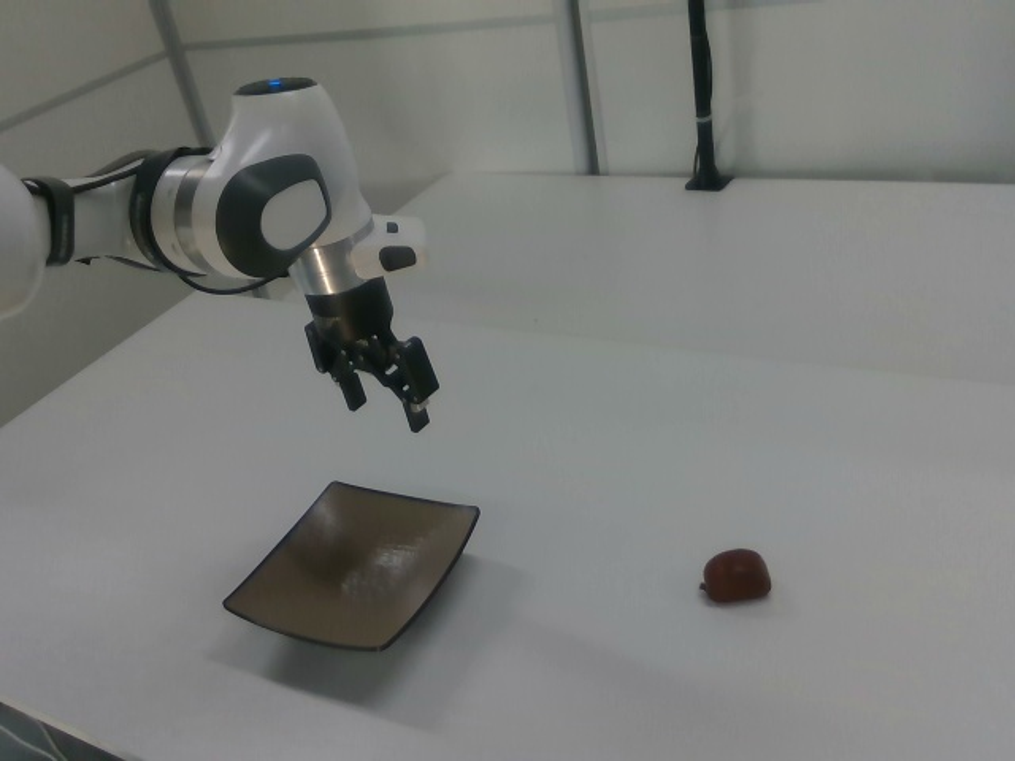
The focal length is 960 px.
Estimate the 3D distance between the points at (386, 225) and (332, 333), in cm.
11.2
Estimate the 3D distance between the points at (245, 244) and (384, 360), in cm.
21.3
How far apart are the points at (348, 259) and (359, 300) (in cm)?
4.5
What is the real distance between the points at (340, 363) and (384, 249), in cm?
15.3
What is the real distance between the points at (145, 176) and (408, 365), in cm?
27.6
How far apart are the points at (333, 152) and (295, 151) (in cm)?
3.9
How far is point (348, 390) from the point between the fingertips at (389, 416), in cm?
5.1
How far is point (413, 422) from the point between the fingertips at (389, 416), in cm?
5.2
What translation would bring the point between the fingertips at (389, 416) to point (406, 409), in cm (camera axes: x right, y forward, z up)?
2.3, -5.0, 0.8
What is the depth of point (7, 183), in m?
0.576
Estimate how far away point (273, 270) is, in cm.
77.0
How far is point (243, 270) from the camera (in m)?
0.752
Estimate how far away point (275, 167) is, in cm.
75.2
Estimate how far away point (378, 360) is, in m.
0.917
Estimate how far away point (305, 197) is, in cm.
76.5
